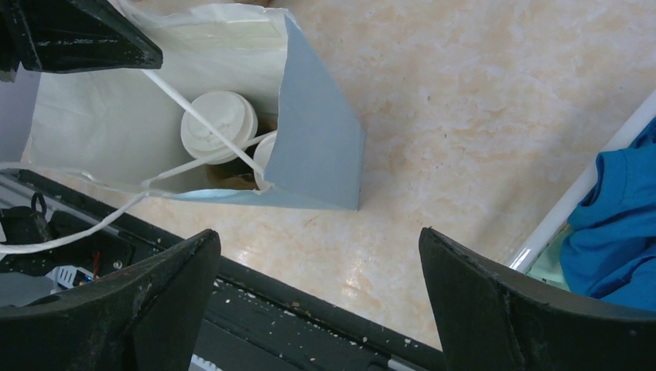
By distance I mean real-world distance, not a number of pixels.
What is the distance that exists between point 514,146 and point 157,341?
0.431m

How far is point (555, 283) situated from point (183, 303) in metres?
0.359

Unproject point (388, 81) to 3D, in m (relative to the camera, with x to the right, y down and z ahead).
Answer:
(0.084, -0.148, 0.465)

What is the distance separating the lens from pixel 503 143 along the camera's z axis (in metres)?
0.413

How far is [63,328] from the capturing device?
0.059m

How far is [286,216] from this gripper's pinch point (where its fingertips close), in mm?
339

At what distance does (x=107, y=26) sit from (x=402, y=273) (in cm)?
38.9

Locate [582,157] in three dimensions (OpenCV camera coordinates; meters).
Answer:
(0.297, -0.036, 0.387)

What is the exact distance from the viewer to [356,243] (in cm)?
45.0

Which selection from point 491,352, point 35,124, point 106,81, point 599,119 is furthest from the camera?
point 599,119

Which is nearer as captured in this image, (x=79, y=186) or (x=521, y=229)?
(x=521, y=229)

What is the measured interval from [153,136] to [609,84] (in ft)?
1.758

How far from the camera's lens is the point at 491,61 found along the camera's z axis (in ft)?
1.408

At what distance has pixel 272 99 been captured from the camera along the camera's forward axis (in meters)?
0.394

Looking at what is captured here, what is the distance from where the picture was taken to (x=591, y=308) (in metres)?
0.065

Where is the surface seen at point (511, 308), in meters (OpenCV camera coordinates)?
(0.042, 0.028, 0.076)

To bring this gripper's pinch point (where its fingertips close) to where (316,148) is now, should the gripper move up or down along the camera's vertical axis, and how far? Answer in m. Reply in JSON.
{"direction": "up", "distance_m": 0.052}

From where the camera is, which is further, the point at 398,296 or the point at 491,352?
the point at 398,296

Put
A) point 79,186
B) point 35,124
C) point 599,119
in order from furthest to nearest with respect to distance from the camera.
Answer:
point 79,186 > point 599,119 > point 35,124

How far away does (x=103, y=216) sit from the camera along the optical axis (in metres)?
0.585

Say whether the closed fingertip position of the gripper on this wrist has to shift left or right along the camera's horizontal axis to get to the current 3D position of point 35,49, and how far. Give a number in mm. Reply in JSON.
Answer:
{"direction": "left", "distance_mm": 190}

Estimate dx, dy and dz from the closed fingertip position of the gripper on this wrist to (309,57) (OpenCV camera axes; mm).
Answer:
(-10, -116, 96)

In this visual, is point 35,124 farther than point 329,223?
No

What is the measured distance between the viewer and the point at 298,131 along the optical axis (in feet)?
0.779

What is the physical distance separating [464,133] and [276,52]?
0.265m

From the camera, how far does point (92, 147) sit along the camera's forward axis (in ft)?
1.040

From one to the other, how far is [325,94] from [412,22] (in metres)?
0.265
